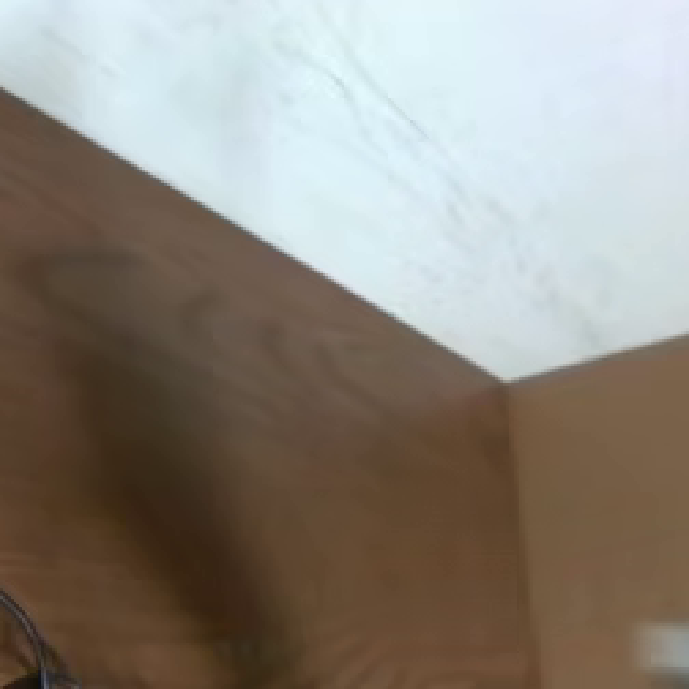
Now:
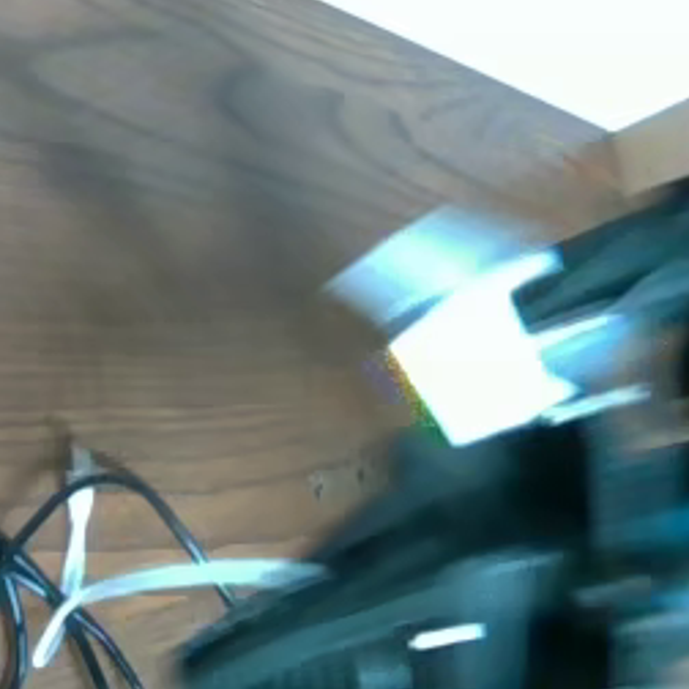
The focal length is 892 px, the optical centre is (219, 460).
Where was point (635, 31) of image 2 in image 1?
[526, 311]
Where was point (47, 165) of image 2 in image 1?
[43, 354]
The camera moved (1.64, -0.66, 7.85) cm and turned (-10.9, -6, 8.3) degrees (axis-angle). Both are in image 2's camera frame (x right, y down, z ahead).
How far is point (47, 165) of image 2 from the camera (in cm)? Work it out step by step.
In image 1: (43, 354)
Lens distortion: small
Without the rotation = (43, 354) rotated by (10.9, 6, -8.3) degrees = (107, 200)
Shift in x = 107 − 47 = 60 px
Pixels from centre = 107 − 219 = -112 px
Depth = (focal length × move right − pixels from centre × move ahead) ÷ shift = (892 × 1.64 − (-112) × 7.85) ÷ 60 = (1462.88 − (-879.2)) ÷ 60 = 2342.08 ÷ 60 = 39.0 cm
